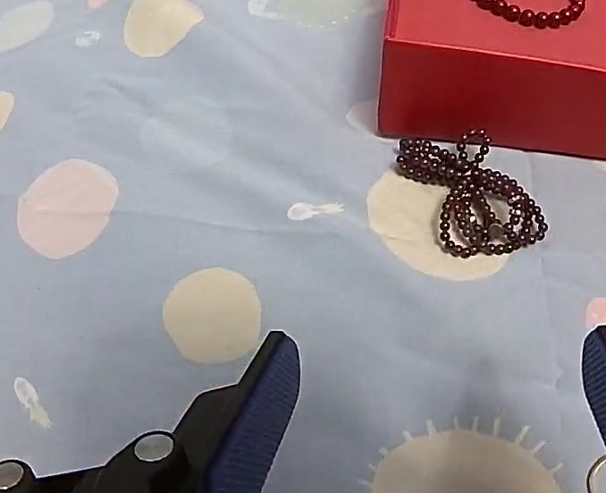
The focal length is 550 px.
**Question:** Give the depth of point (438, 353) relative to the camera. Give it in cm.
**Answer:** Roughly 17.2 cm.

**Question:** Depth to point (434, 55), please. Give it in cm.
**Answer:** Roughly 17.0 cm.

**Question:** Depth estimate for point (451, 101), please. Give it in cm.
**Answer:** Roughly 18.8 cm.

